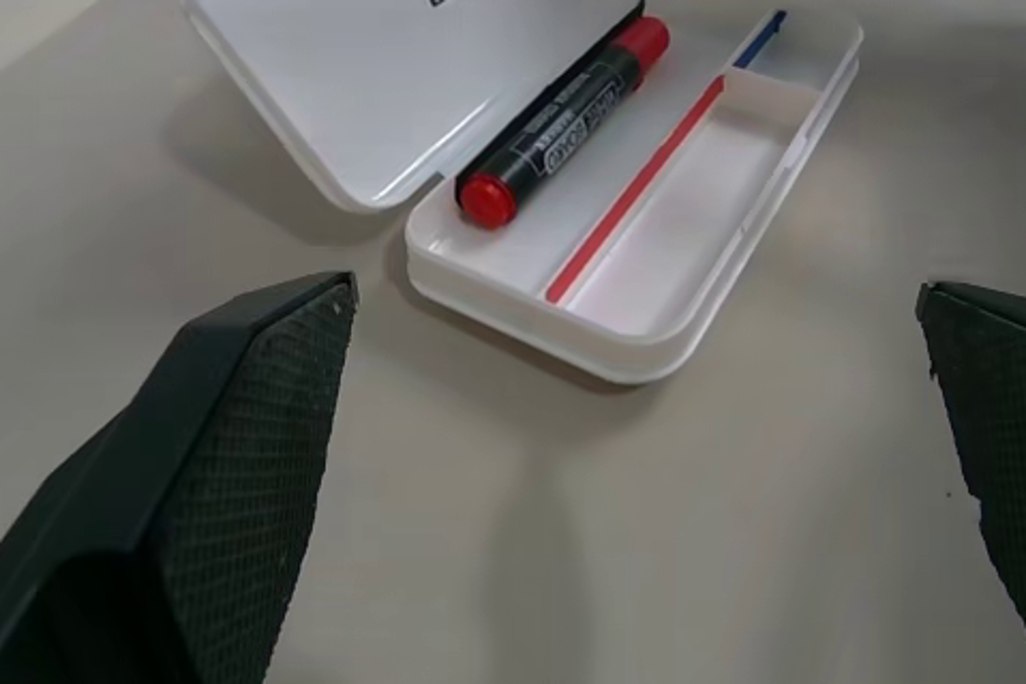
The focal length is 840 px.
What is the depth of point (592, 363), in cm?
21.5
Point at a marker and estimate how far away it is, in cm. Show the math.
Pixel: (572, 114)
Endpoints: (549, 104), (586, 140)
Size in the image = sqrt((586 - 549)^2 + (140 - 104)^2) = 52 px
Actual size: about 1.6 cm
Depth = focal length * actual size / size in the image = 840 * 1.6 / 52 = 25.8 cm
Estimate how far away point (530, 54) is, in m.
0.279
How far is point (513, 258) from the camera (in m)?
0.242
